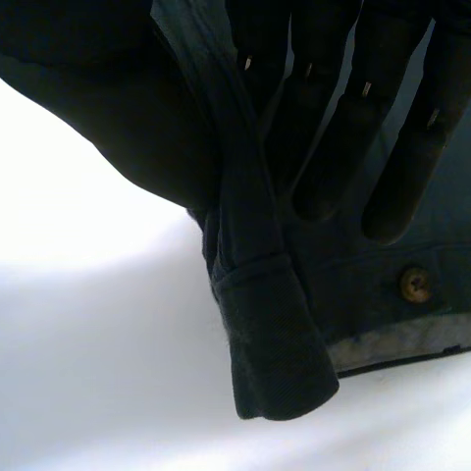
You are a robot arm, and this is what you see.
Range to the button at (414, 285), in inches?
8.4 inches.

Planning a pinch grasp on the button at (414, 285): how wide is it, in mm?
16 millimetres.

